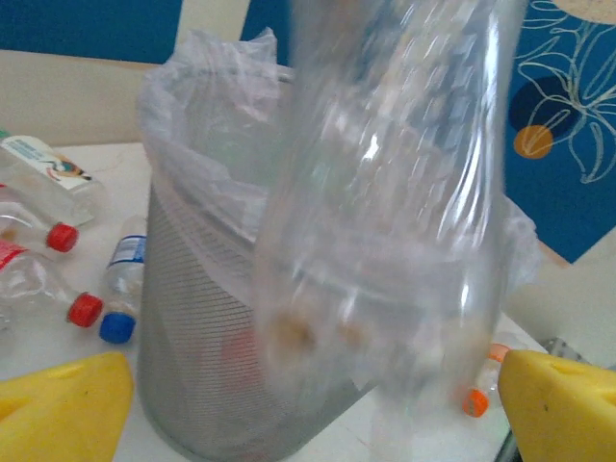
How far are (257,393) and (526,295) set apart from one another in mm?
673

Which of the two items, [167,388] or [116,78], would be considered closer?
[167,388]

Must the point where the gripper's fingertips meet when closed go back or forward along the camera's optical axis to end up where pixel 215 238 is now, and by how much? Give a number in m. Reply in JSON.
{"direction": "forward", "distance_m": 0.074}

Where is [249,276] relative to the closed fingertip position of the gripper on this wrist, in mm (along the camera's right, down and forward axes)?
(-28, -14, 80)

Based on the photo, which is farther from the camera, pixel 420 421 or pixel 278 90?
pixel 420 421

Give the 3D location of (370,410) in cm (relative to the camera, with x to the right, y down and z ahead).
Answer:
(7.2, 21.0, 44.0)

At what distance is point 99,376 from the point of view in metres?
0.08

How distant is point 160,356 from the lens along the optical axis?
11.14 inches

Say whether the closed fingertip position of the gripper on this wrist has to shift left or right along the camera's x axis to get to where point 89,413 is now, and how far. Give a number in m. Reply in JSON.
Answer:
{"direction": "left", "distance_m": 0.048}

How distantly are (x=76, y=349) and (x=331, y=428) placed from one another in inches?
10.68

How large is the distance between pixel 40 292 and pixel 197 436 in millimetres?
199

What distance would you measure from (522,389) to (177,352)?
0.743 ft

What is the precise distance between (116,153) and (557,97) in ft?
2.44

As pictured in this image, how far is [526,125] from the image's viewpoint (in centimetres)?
67.5

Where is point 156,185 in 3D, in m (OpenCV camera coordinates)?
(-0.076, -0.023, 0.188)

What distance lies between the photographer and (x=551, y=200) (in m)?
0.67

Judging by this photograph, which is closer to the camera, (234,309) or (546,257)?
(234,309)

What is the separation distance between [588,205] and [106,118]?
0.83 m

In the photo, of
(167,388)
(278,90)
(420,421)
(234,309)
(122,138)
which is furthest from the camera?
(122,138)

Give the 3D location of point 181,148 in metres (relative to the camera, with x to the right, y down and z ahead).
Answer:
(-0.057, -0.037, 0.170)

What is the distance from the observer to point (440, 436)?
449 millimetres

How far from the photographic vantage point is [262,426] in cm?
27.8

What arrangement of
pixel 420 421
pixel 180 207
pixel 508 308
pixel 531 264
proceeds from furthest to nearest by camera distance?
1. pixel 508 308
2. pixel 420 421
3. pixel 531 264
4. pixel 180 207

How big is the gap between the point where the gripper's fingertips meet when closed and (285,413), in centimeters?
19.7

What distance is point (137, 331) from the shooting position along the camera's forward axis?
397 millimetres

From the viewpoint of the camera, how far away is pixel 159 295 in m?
0.25

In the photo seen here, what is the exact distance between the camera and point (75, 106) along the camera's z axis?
22.93 inches
